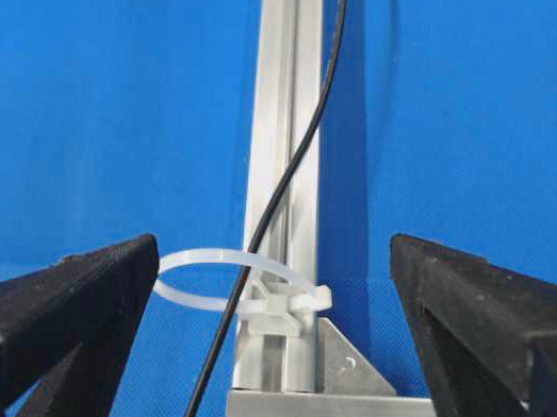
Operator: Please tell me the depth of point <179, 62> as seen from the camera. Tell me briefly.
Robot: 35.1 cm.
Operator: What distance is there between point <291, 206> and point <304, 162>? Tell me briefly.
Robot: It's about 2.2 cm.
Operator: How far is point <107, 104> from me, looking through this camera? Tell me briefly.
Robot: It's roughly 33.9 cm from the lens.
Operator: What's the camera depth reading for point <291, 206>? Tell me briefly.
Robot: It's about 28.1 cm away.
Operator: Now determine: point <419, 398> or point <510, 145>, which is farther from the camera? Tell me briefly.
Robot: Point <510, 145> is deeper.
